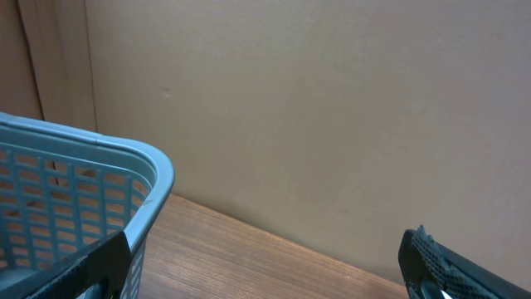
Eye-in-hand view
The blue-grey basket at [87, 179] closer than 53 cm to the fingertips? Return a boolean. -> True
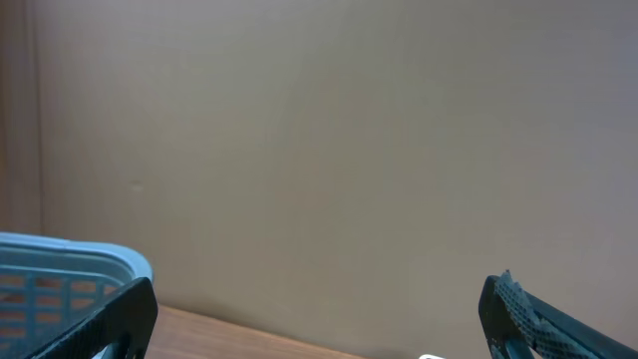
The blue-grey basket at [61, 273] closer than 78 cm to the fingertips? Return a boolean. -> True
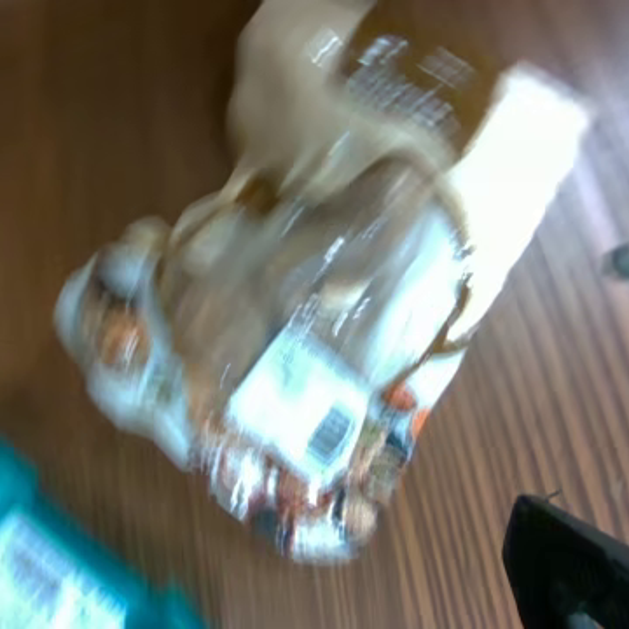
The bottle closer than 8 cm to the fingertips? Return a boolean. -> False
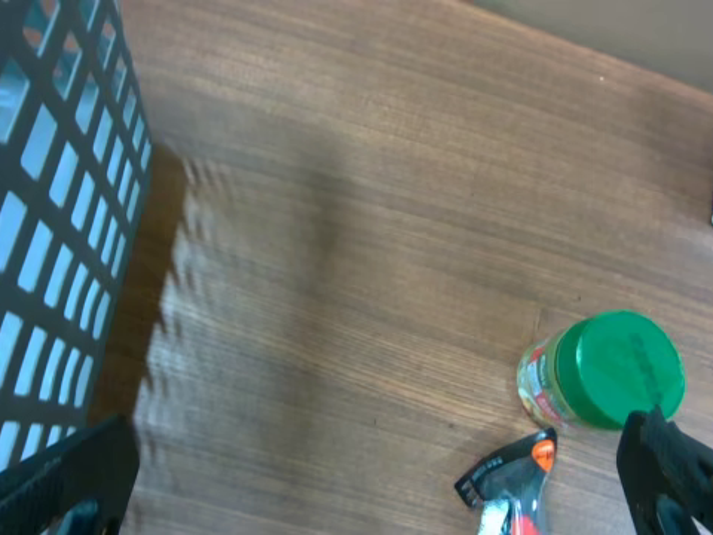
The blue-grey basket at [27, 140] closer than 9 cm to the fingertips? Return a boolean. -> False
